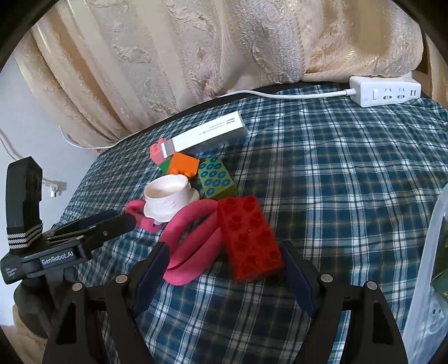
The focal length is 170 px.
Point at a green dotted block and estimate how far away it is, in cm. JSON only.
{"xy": [216, 181], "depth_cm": 17.3}
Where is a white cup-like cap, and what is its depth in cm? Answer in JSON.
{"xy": [168, 196], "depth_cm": 15.6}
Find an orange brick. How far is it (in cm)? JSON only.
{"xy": [183, 165], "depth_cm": 18.7}
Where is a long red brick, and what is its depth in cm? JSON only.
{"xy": [249, 238], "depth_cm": 10.9}
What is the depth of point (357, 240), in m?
0.10
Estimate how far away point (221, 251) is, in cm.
13.7
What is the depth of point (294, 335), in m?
0.08
